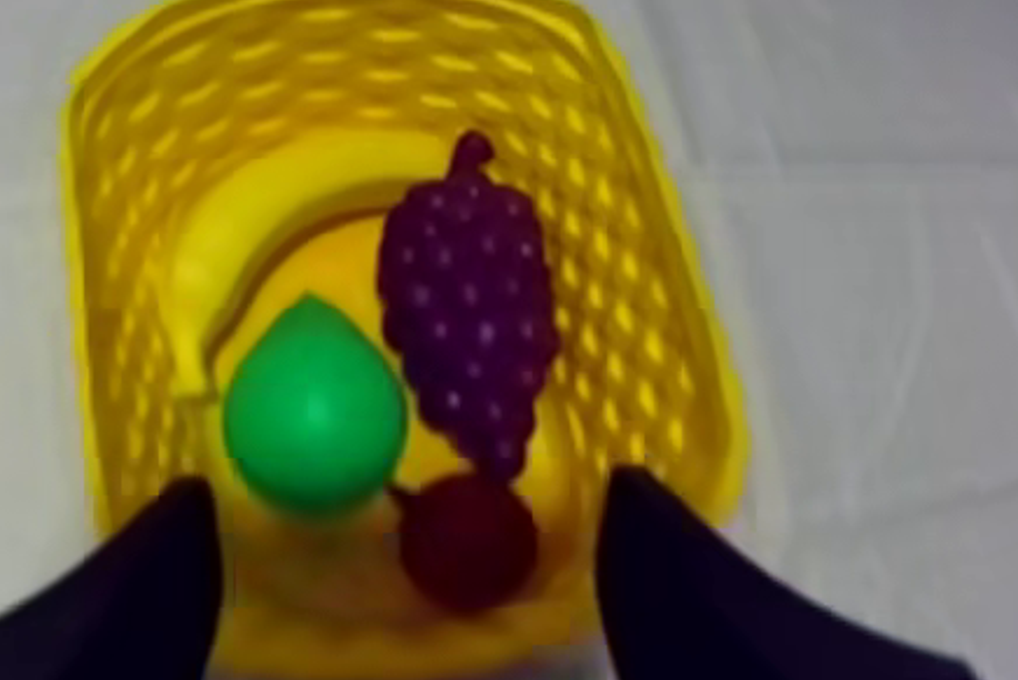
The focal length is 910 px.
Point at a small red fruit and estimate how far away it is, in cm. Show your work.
Location: (470, 538)
Edges: (405, 566), (532, 519)
Size in pixels = sqrt((532 - 405)^2 + (566 - 519)^2) = 135 px
Real size: about 4.3 cm
Depth = focal length * real size / size in pixels = 910 * 4.3 / 135 = 29.0 cm
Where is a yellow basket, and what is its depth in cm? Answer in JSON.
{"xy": [113, 281], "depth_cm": 25.2}
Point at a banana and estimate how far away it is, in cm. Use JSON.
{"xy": [248, 248], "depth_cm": 31.4}
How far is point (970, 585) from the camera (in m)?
0.336
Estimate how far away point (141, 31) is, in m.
0.263
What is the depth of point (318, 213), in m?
0.331
